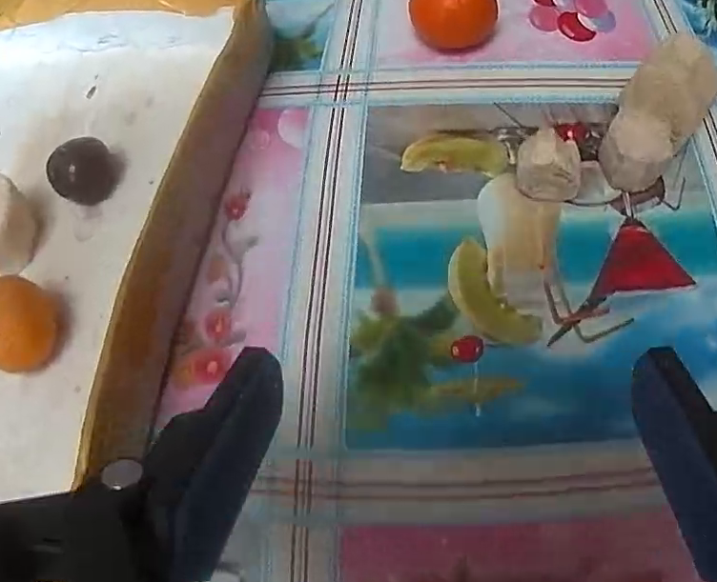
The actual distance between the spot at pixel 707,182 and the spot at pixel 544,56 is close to 84 mm.
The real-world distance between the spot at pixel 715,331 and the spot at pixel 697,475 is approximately 100 mm.
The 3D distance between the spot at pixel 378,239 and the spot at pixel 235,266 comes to 49 mm.
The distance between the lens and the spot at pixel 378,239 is 189 mm.
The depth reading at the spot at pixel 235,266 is 193 mm.
